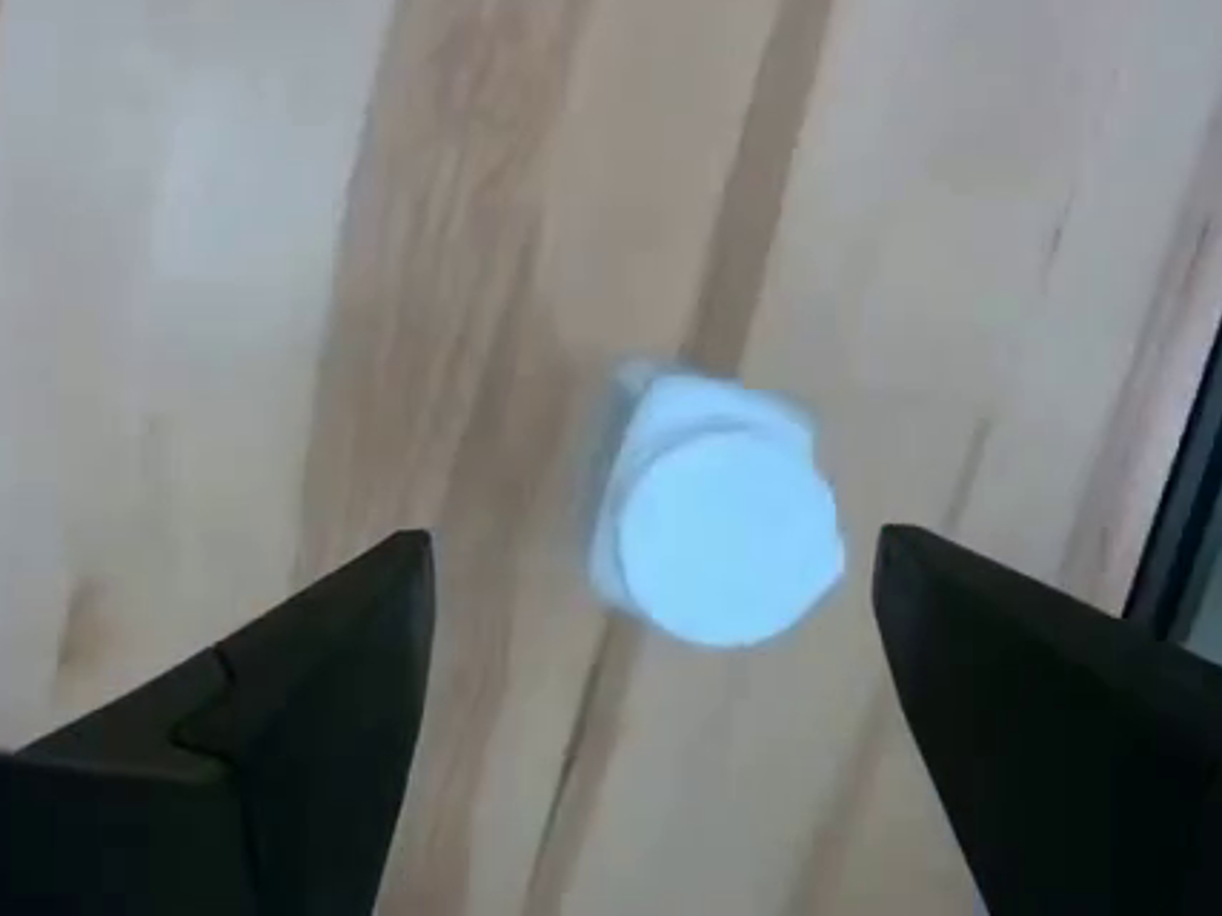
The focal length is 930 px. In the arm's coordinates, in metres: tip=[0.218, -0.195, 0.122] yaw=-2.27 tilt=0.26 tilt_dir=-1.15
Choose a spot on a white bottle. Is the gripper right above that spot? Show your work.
White bottle: pixel (722, 522)
Where the gripper would land: (551, 425)
Gap right in the image: about 0.021 m
Gap up in the image: about -0.005 m
Image right, in the arm's axes = (cos(yaw), sin(yaw)) = (cos(-2.27), sin(-2.27)) = (-0.644, -0.765)
Image up, in the arm's axes = (-sin(yaw), cos(yaw)) = (0.765, -0.644)
Move = gap right * image right + gap up * image up = 0.021 * (-0.644, -0.765) + (-0.005) * (0.765, -0.644) = (-0.017, -0.013) m
Goal = tip + move = (0.218, -0.195) + (-0.017, -0.013) = (0.201, -0.208) m
Distance to move = sqrt((-0.017)^2 + (-0.013)^2) = 0.021 m
Lined up (within 0.02 m)? 0.021 >= 0.02, so no
